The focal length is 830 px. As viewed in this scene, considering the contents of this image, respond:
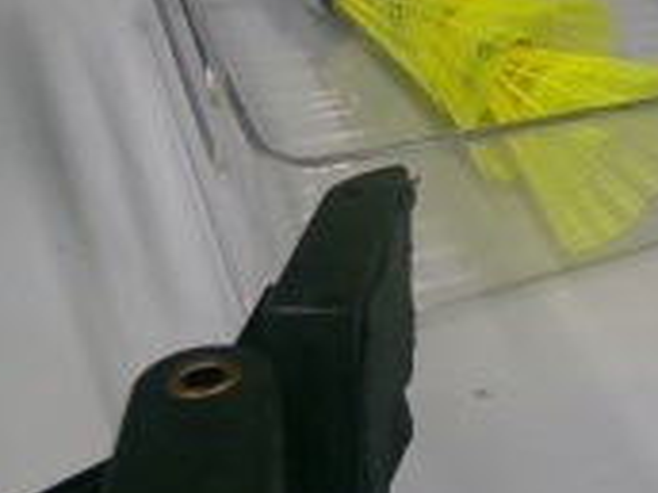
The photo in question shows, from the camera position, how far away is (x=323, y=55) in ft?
1.009

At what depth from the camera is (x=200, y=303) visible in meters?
0.240

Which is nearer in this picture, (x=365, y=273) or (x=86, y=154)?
(x=365, y=273)

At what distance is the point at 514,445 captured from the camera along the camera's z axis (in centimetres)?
22.1

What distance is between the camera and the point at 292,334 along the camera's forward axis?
71 mm

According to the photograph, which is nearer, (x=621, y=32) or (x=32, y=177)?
(x=32, y=177)

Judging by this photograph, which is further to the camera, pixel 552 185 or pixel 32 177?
pixel 32 177

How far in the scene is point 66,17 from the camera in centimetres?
30.4

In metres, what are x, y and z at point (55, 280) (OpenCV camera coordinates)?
(-0.070, 0.008, 0.240)

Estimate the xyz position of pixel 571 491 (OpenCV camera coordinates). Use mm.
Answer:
(63, 64, 214)

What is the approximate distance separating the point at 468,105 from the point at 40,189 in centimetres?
12.9

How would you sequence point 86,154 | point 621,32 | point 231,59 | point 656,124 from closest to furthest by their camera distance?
point 656,124 < point 86,154 < point 231,59 < point 621,32

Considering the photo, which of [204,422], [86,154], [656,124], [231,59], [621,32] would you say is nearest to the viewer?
[204,422]

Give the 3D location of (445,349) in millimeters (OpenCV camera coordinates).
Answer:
(34, 29, 237)

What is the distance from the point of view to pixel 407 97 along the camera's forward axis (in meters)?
0.299

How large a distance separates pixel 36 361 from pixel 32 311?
1.5cm

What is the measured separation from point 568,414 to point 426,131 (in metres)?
0.111

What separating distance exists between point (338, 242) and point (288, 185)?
0.093 m

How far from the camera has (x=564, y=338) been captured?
0.243m

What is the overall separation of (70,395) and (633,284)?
16.3cm

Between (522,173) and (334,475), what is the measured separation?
142mm

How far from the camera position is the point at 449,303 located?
246 millimetres

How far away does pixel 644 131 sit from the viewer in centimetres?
20.3
